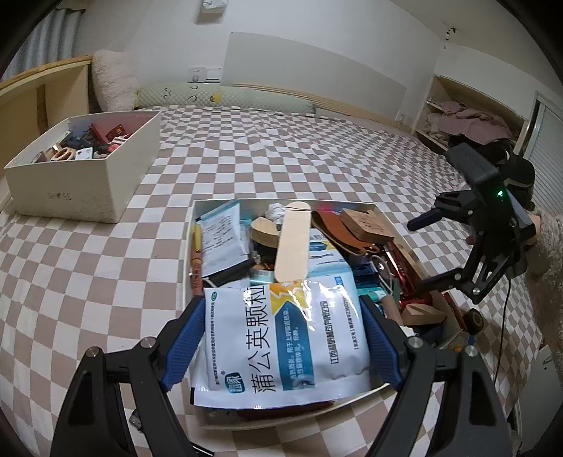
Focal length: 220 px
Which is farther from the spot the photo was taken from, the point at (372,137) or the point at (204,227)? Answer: The point at (372,137)
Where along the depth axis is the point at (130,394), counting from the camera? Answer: 12.4 centimeters
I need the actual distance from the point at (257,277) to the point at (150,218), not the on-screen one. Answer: 21.0 centimeters
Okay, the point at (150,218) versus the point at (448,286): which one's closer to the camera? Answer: The point at (448,286)
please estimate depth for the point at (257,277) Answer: 22.2 centimeters
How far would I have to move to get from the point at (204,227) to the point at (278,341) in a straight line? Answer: 20.6 centimeters
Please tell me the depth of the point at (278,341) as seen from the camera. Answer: 9.2 centimeters
